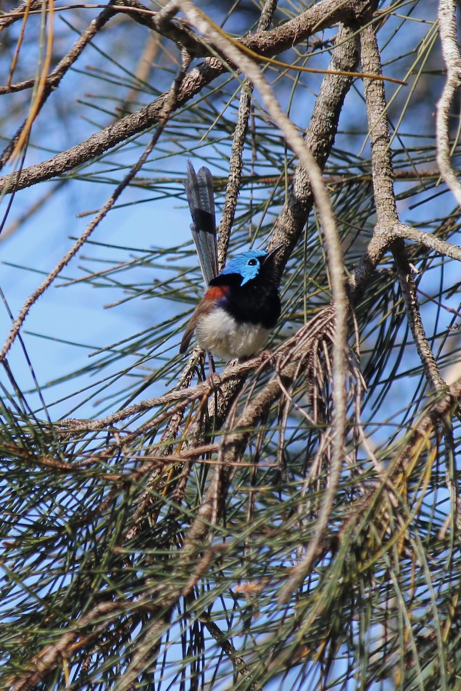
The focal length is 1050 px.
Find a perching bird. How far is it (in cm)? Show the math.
Position in the image: (232, 288)
Edges: (189, 161), (246, 355)
Size in pixels = sqrt((246 - 189)**2 + (355 - 161)**2) = 202 px
True size ~ 11.3 cm
Depth = focal length * true size / size in pixels = 1050 * 11.3 / 202 = 58.7 cm
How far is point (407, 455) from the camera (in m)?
0.39
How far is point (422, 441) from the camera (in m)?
0.39
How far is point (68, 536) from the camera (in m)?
0.40
